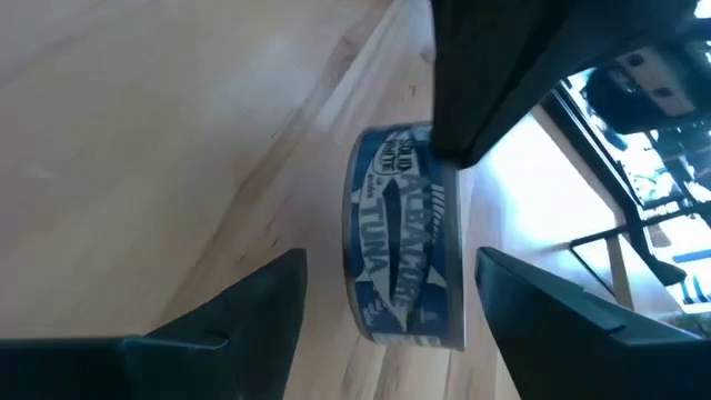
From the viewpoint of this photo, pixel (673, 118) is 5.8 in away.
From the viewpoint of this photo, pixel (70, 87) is 4.9 in away.
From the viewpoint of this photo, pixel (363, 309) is 4.2 in away.
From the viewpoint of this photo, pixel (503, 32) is 3.9 in away.
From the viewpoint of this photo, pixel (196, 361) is 1.9 in away.
